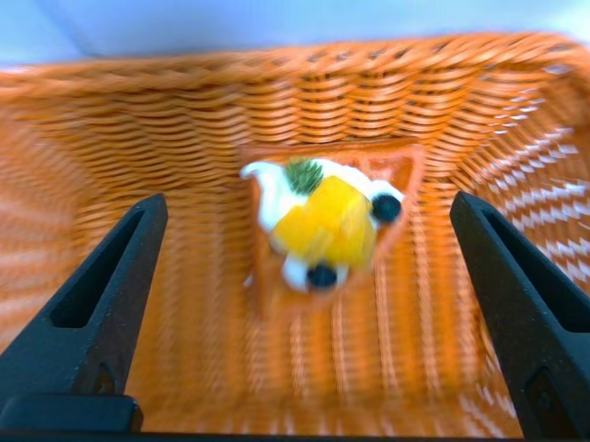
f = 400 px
(1) Can you tell how far the spot at pixel (415, 272) is from the camera? Answer in a sentence.
Solution: Relative to the camera, the spot at pixel (415, 272) sits at a depth of 23.3 cm.
(2) What's the range from the camera to the spot at pixel (239, 296)? Answer in a sentence.
Solution: In camera coordinates, the spot at pixel (239, 296) has a depth of 23.2 cm.
(3) Tell me the distance between the spot at pixel (415, 272) and the spot at pixel (566, 356). Answer in a sentence.
Solution: The estimated distance from the spot at pixel (566, 356) to the spot at pixel (415, 272) is 16.2 cm.
(4) Does the spot at pixel (566, 356) or the spot at pixel (43, 104) sit farther from the camera? Answer in a sentence.
Solution: Of the spot at pixel (566, 356) and the spot at pixel (43, 104), the one farther from the camera is the spot at pixel (43, 104).
(5) camera to the spot at pixel (550, 276) distance pls
Answer in a sentence.
Solution: In this image, the depth of the spot at pixel (550, 276) is roughly 9.0 cm.
(6) Report the depth value at the spot at pixel (265, 320). Answer in a sentence.
Solution: Along the camera's viewing axis, the spot at pixel (265, 320) is 22.6 cm out.
(7) What's the camera's distance to the spot at pixel (267, 306)? Answer in a sentence.
Solution: In this image, the depth of the spot at pixel (267, 306) is roughly 22.5 cm.
